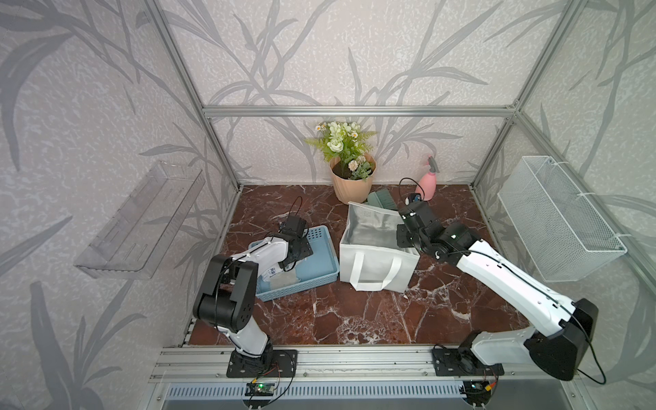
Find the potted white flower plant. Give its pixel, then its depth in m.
(352, 166), 1.032 m
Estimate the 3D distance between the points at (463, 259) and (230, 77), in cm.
93.2
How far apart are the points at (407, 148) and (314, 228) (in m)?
0.552
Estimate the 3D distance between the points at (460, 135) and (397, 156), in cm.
27.3
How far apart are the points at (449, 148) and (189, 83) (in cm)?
105.3
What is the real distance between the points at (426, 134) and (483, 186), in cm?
41.7
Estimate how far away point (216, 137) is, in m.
1.040
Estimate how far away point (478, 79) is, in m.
0.896
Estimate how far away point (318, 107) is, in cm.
96.2
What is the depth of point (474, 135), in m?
1.078
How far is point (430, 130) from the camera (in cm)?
106.4
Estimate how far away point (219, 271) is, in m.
0.486
